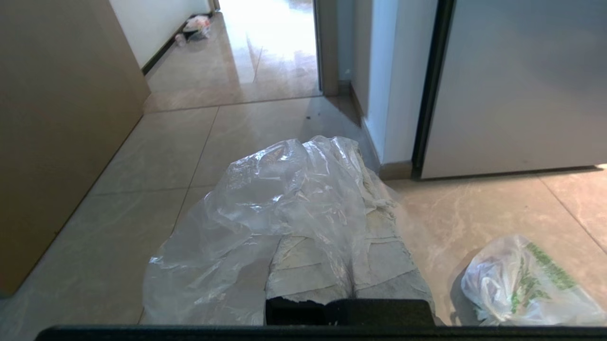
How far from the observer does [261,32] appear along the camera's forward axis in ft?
8.138

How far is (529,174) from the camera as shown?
1038mm

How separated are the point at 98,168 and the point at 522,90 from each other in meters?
1.491

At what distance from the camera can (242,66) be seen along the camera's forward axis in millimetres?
1972

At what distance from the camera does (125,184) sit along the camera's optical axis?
1.192m

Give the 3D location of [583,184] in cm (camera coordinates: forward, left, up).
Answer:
(98.8, -91.0, -3.7)

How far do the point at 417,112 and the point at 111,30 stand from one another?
1401 millimetres

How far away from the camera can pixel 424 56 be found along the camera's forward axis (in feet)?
2.635

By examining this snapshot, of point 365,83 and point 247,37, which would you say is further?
point 247,37

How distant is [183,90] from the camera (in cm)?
177.6

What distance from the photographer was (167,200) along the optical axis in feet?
3.613

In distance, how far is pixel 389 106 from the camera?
0.904 meters

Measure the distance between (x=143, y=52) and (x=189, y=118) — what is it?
87.7 centimetres

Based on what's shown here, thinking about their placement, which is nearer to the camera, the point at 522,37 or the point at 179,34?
the point at 522,37

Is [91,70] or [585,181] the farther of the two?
[91,70]

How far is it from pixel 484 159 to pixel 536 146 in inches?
6.16

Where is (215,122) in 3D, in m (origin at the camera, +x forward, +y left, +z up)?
(1.483, 0.425, 0.246)

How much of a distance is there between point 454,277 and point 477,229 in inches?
7.43

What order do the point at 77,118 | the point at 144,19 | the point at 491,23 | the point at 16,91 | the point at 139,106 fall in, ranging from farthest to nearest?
the point at 144,19
the point at 139,106
the point at 77,118
the point at 16,91
the point at 491,23

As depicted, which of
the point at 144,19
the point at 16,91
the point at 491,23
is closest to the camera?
the point at 491,23

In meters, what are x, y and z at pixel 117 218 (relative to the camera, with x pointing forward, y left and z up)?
(1.057, 0.642, -0.154)

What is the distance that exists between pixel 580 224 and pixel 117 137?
1730mm

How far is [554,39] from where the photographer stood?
0.742 meters
